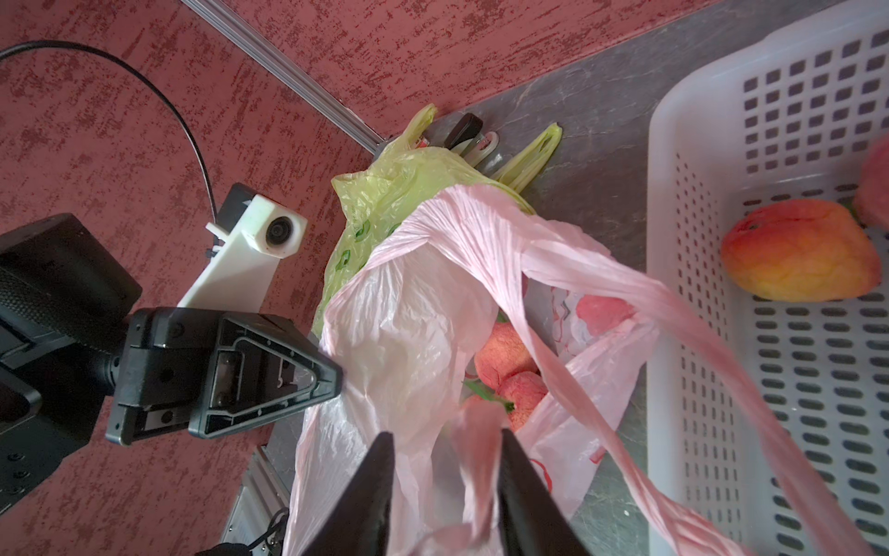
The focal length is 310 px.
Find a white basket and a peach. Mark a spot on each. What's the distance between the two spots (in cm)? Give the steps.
White basket: at (766, 126), depth ≈ 22.3 cm
Peach: at (798, 251), depth ≈ 18.1 cm
Offset in the image plane ≈ 9.0 cm
Depth offset = 22.3 - 18.1 = 4.2 cm
Straight-line distance = sqrt(offset in the image plane^2 + depth offset^2) = sqrt(9.0^2 + 4.2^2) = 9.9 cm
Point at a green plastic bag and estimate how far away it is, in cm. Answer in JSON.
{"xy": [381, 193], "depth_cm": 53.6}
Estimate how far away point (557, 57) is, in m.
0.473
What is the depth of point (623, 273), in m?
0.124
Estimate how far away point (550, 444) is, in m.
0.191
